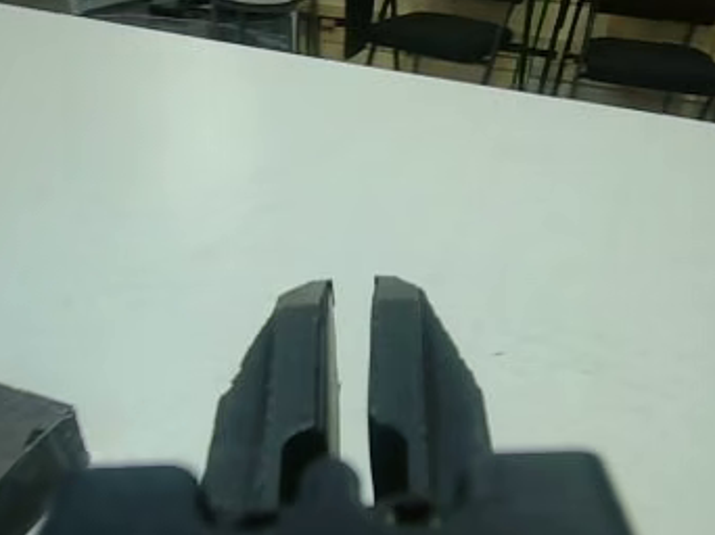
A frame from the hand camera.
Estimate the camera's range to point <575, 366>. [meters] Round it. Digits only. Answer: 0.27
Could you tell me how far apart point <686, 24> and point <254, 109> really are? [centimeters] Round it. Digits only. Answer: 227
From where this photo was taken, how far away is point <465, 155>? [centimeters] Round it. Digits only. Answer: 47
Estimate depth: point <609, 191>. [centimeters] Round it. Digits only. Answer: 43
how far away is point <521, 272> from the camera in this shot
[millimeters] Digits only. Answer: 336
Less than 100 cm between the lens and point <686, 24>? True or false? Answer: False.
